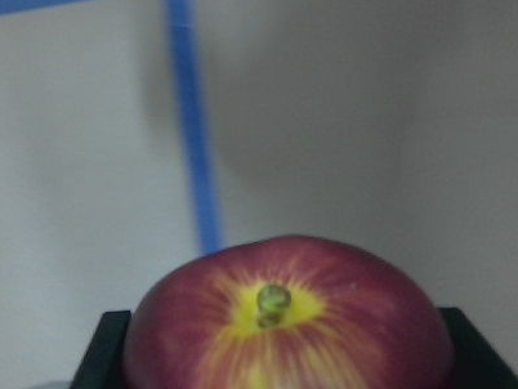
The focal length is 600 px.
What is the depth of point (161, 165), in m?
0.237
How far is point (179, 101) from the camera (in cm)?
23.0
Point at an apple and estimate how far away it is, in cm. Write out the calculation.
Location: (294, 327)
Opposite edges: (128, 329), (445, 329)
Apparent size = 445 - 128 = 317 px
Actual size ≈ 7.1 cm
Distance from the camera = focal length × actual size / apparent size = 600 × 7.1 / 317 = 13.4 cm
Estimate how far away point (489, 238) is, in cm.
24.0
